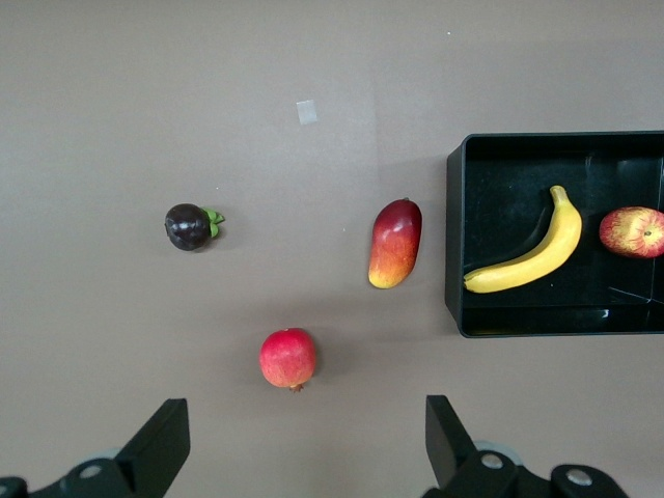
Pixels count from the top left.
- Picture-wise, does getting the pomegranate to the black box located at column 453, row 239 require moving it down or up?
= up
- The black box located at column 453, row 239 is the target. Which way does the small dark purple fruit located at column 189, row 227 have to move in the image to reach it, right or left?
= right
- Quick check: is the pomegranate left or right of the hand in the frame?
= left
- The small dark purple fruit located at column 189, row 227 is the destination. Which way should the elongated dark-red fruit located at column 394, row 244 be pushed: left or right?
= left
